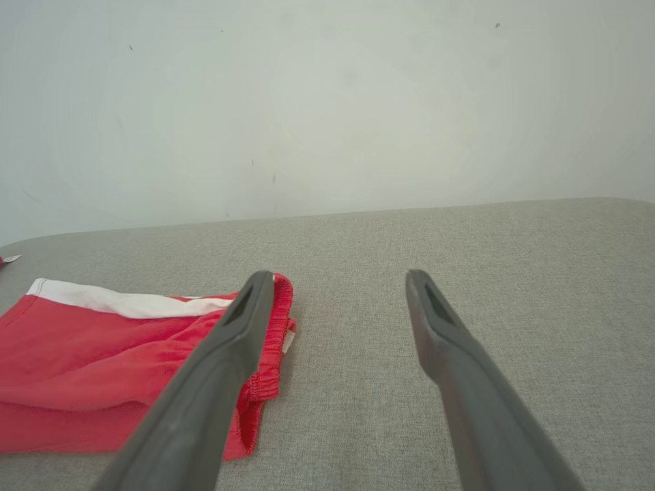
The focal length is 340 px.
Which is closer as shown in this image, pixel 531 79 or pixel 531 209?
pixel 531 209

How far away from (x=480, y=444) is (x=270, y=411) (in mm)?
190

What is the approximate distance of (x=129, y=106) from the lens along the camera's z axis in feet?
1.95

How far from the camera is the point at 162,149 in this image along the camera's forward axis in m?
0.63

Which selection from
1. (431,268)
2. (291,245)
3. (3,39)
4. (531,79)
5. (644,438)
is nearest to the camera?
(644,438)

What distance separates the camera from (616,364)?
8.14 inches

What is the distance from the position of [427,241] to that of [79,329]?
0.34 metres

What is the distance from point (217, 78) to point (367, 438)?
0.55m

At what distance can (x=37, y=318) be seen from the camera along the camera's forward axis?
0.32 m

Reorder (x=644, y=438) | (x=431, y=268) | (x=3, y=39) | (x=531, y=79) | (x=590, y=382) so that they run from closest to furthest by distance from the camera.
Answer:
(x=644, y=438), (x=590, y=382), (x=431, y=268), (x=531, y=79), (x=3, y=39)

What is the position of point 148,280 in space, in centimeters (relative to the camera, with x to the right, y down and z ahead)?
(-18.9, 3.7, 36.5)

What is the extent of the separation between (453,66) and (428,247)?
30.6cm

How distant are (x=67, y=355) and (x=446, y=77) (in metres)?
0.55

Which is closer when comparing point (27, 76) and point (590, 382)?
point (590, 382)

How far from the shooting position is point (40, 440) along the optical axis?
8.65 inches

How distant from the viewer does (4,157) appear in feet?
2.28

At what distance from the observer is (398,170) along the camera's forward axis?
22.66 inches

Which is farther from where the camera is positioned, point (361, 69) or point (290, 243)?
point (361, 69)

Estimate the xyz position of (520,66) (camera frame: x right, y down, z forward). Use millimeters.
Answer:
(279, -260, 460)

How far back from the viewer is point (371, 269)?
32.3 centimetres

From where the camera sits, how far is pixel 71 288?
13.22 inches

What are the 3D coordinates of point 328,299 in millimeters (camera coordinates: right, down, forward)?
(1, 48, 295)

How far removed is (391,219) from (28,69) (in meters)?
0.68
